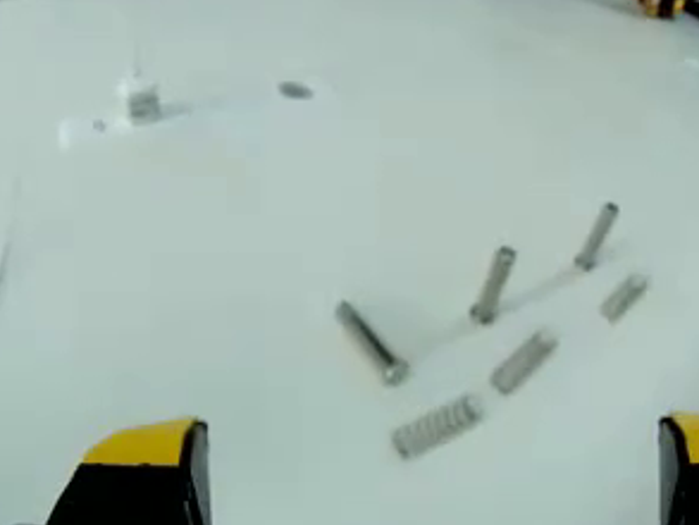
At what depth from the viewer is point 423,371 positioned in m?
0.290

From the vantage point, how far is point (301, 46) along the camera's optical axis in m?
0.606

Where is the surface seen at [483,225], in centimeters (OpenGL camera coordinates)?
(10.5, 2.8, -39.0)

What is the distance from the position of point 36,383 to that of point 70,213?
147 millimetres

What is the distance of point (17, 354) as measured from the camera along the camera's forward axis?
0.846 feet

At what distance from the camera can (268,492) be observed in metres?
0.229

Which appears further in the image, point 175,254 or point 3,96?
point 3,96

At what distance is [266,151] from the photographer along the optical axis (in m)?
0.430

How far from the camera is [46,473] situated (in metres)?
0.213

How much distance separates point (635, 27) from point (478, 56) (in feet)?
2.273

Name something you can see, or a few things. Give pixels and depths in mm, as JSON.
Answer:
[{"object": "pins", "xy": [495, 282], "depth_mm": 294}]

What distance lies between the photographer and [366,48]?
2.055 feet

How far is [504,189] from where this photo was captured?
429 mm

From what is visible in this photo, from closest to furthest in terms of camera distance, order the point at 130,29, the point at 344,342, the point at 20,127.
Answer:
the point at 344,342
the point at 20,127
the point at 130,29

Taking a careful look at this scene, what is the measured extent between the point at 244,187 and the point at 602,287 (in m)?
0.288

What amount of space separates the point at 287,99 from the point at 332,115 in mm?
54

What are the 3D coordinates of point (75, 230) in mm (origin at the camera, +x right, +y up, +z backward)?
(-204, 16, -336)
